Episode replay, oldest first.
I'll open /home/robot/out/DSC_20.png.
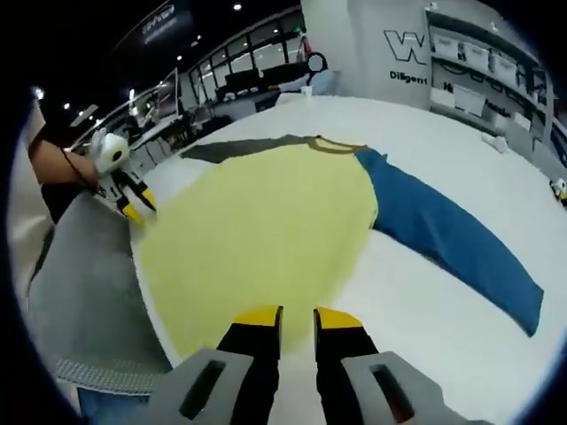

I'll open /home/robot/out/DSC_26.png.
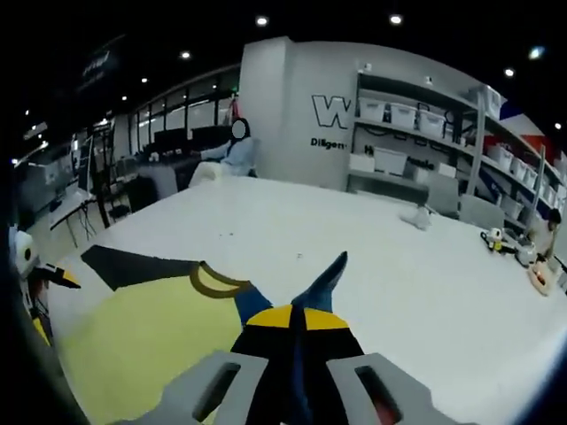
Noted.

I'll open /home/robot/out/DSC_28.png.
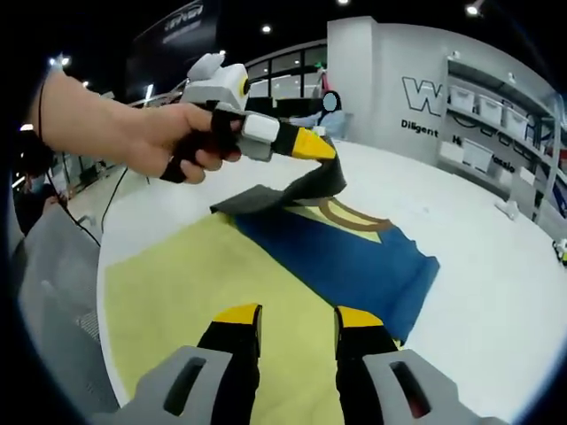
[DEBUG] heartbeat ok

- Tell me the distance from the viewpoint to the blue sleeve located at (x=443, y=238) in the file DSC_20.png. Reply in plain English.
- Its depth is about 17.4 cm.
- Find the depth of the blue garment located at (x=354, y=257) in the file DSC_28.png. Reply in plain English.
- It's roughly 23.4 cm from the lens.
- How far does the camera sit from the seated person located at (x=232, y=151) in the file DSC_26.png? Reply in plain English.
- I'd say 207.4 cm.
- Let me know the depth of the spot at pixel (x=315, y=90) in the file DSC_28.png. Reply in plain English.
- About 221.1 cm.
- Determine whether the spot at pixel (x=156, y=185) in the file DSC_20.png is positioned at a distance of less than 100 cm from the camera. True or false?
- true
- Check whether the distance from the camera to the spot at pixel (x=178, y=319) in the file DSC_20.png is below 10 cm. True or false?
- false
